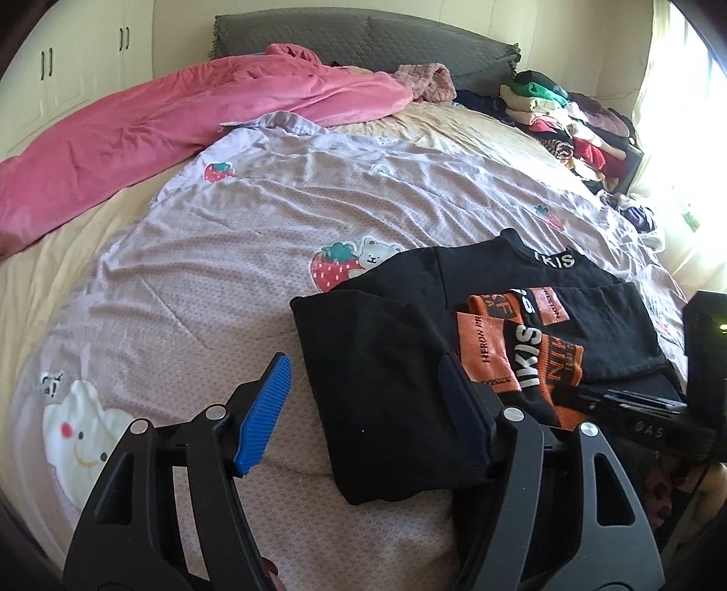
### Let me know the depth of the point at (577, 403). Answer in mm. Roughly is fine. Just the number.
148

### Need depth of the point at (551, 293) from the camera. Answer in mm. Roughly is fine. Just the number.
262

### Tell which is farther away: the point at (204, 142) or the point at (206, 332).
point at (204, 142)

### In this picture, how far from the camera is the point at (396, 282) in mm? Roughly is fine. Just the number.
237

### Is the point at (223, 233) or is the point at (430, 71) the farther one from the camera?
point at (430, 71)

